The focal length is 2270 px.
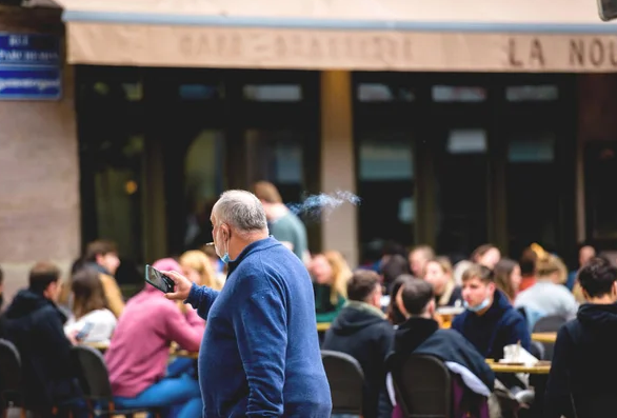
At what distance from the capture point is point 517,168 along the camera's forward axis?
26.2 metres

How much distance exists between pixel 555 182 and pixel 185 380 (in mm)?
11054

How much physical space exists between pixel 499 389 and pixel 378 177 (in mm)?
10394

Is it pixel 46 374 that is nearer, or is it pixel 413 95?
pixel 46 374

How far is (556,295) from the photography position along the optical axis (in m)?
18.8

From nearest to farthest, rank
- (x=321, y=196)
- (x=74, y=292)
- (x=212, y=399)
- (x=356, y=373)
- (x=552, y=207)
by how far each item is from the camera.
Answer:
(x=212, y=399)
(x=356, y=373)
(x=74, y=292)
(x=321, y=196)
(x=552, y=207)

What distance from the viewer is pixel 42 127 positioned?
73.8 ft

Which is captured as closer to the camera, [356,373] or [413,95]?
[356,373]

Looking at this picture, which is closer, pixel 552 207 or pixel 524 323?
pixel 524 323

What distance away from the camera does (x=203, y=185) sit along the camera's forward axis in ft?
79.1

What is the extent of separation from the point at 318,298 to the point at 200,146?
4620mm

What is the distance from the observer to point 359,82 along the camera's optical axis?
2511cm

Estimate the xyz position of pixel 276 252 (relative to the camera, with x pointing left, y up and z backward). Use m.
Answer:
(0.12, -0.17, -8.77)

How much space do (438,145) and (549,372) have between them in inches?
465

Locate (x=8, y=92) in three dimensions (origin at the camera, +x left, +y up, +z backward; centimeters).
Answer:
(291, 114, -2208)

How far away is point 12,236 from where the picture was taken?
22.3 meters

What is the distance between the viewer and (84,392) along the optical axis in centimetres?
1579

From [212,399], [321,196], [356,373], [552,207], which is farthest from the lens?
[552,207]

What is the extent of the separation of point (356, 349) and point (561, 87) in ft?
38.5

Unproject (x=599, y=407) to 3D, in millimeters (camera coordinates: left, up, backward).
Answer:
(-1666, -1139, -12995)

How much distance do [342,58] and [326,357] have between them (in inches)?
314

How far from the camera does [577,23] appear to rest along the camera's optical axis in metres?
23.6

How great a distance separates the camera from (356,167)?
983 inches
